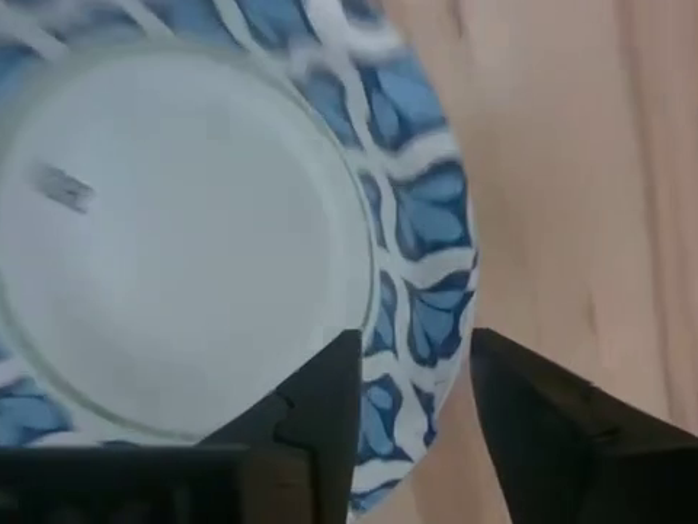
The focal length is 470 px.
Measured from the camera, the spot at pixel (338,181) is 15.1 centimeters away.
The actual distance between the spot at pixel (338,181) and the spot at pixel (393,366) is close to 6.1 centimeters.
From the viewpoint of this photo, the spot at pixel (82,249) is 16.0 centimeters away.
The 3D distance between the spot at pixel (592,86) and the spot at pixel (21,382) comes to 21.3 centimeters.
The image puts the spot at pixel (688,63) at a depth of 15.4 centimeters.
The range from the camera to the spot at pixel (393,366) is 14.8 centimeters.
